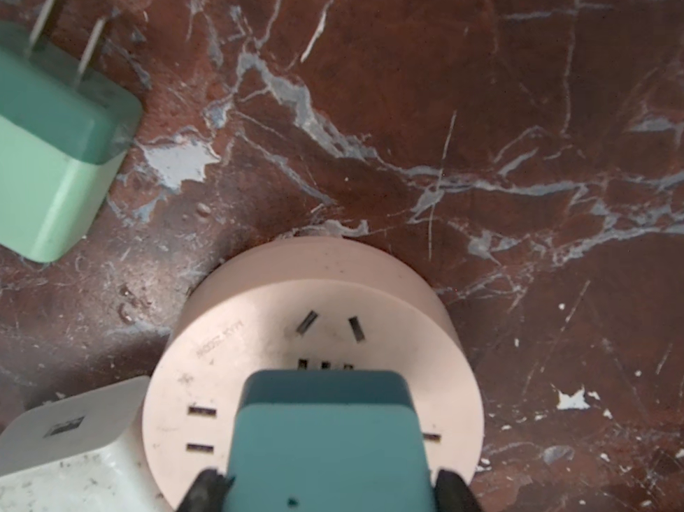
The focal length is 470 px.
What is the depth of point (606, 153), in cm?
14.2
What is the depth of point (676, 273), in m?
0.155
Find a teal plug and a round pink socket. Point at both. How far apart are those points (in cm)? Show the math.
Teal plug: pixel (323, 431), depth ≈ 9.9 cm
Round pink socket: pixel (286, 286), depth ≈ 12.4 cm
Offset in the image plane ≈ 2.7 cm
Depth offset = 12.4 - 9.9 = 2.5 cm
Total distance = sqrt(offset in the image plane^2 + depth offset^2) = sqrt(2.7^2 + 2.5^2) = 3.7 cm
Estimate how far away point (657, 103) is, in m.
0.137
